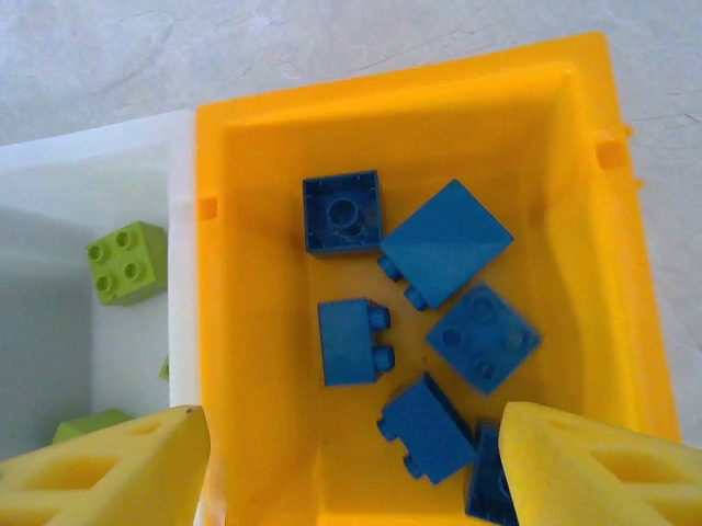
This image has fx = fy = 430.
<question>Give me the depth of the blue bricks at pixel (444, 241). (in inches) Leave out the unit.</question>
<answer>6.2</answer>
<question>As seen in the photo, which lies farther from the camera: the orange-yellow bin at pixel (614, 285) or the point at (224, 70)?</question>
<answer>point at (224, 70)</answer>
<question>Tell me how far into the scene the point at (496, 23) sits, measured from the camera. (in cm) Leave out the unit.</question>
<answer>19.7</answer>
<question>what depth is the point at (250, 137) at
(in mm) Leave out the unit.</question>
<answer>135</answer>
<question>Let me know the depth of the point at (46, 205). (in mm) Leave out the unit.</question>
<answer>187</answer>
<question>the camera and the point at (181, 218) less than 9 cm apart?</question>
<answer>No.</answer>
